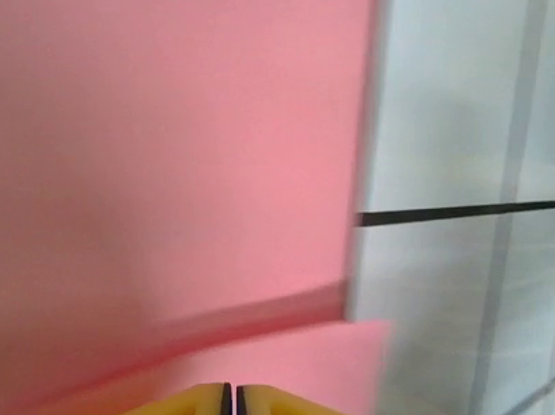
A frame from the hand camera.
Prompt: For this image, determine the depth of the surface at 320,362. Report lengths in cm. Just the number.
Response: 14.2

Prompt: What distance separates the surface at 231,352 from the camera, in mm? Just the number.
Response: 117

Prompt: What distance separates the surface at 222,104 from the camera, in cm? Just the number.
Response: 10.6

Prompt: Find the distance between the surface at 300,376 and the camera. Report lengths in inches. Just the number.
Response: 5.4

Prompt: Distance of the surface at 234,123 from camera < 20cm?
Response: Yep.

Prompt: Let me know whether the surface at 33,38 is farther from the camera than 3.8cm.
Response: Yep.

